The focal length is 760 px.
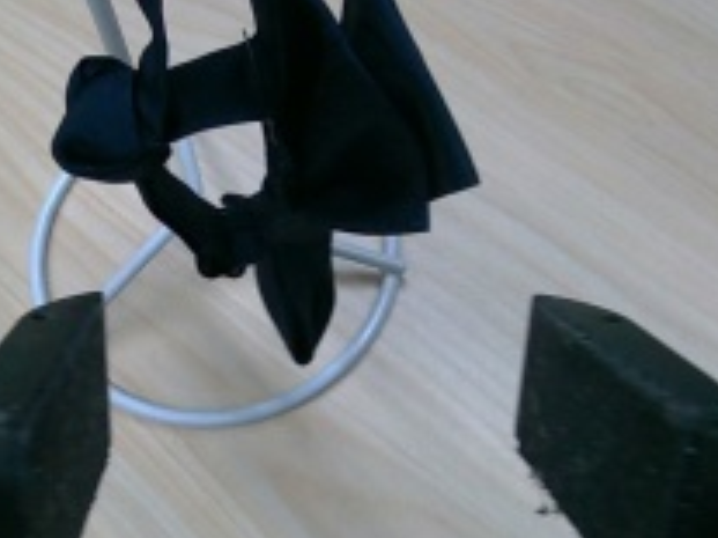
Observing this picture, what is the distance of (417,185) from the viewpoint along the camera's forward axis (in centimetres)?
15.4

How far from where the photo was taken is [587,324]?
95mm

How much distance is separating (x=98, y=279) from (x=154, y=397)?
0.051 m

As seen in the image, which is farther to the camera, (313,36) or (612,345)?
(313,36)

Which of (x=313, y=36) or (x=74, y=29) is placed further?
(x=74, y=29)

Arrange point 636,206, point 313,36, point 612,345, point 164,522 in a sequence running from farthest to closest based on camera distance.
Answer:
1. point 636,206
2. point 164,522
3. point 313,36
4. point 612,345

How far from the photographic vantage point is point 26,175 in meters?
0.286

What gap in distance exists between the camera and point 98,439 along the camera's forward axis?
0.087 metres

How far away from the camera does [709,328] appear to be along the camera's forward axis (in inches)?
10.44

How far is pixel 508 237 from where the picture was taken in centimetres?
27.8

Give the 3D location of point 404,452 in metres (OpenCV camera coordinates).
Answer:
(0.014, 0.059, 0.244)

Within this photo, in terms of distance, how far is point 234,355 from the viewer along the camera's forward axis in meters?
0.256

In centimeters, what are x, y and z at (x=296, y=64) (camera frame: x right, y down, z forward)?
(-1.3, -4.0, 14.9)

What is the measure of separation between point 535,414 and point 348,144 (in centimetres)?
7.2

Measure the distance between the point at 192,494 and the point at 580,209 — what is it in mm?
168

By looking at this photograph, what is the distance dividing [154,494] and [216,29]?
19.5cm

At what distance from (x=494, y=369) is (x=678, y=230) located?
0.273 feet

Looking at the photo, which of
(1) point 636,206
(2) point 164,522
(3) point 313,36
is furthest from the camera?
(1) point 636,206

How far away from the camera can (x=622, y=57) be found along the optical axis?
311 mm

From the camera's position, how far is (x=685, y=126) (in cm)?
29.8

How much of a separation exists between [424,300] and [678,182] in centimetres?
10.1

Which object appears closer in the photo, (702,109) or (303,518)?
(303,518)

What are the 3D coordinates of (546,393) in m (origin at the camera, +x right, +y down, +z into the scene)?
(0.023, 0.016, 0.098)
